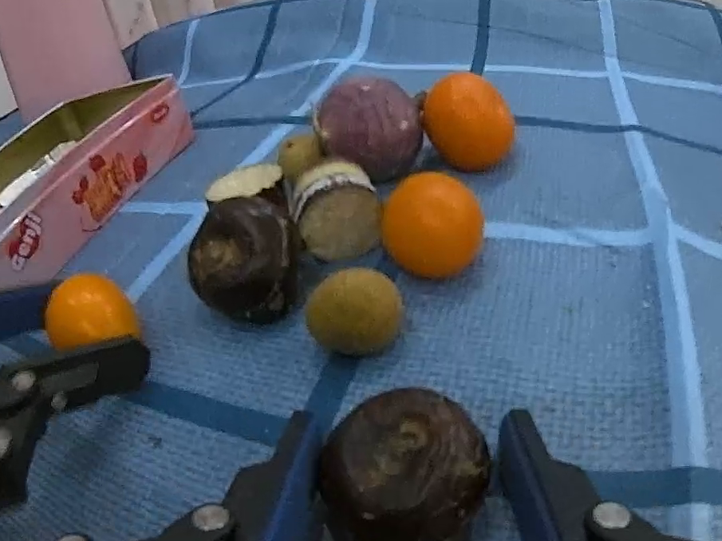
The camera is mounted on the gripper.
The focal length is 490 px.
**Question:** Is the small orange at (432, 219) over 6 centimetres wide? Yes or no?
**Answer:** No

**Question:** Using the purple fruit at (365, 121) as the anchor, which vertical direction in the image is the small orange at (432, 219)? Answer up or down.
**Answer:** Down

